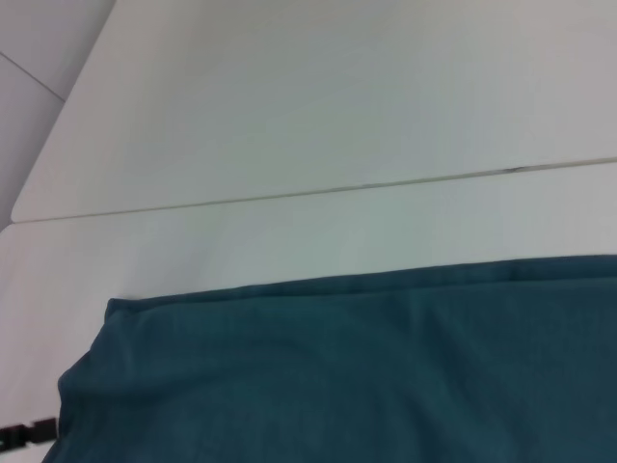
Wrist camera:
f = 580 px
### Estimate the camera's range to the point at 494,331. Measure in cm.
34.0 cm

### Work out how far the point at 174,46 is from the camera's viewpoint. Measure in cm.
77.9 cm

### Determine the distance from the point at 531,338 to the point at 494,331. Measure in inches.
0.8 in

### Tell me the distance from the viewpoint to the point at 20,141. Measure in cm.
87.0 cm

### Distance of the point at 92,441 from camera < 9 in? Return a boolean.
False

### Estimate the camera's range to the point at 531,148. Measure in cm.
38.5 cm

